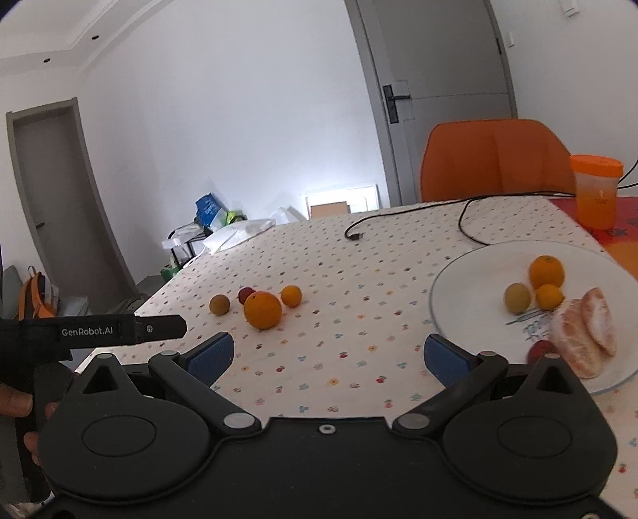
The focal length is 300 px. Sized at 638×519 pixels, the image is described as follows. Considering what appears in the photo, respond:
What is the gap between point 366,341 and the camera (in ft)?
0.848

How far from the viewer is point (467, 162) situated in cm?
69.4

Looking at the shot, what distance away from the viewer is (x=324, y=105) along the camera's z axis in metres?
1.612

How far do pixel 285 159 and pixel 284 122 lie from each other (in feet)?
0.800

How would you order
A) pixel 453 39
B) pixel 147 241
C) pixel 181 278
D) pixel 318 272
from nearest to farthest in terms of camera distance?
pixel 318 272 → pixel 181 278 → pixel 453 39 → pixel 147 241

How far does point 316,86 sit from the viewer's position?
5.117ft

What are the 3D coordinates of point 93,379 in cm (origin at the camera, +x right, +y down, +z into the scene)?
(-6.7, 3.3, 6.0)

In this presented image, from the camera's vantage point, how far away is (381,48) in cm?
136.7

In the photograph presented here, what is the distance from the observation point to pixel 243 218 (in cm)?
202.1

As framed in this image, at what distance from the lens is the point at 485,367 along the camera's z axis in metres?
0.076

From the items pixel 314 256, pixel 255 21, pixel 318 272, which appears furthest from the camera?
pixel 255 21

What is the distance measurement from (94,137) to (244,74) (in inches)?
65.74

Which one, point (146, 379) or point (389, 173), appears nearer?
point (146, 379)

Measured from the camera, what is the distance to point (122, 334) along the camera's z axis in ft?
0.549

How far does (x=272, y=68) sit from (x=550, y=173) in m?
1.647

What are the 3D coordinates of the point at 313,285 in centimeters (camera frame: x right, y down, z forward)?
(-1.9, 2.7, 37.3)

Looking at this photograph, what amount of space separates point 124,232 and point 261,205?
4.995 ft

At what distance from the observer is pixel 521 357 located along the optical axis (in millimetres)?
183

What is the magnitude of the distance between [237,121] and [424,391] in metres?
1.982

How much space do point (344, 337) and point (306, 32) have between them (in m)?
1.852

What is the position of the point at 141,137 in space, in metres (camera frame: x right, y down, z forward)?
(-1.500, -1.014, 1.891)

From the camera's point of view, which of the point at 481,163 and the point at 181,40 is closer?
the point at 481,163

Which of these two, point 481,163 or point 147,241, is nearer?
point 481,163
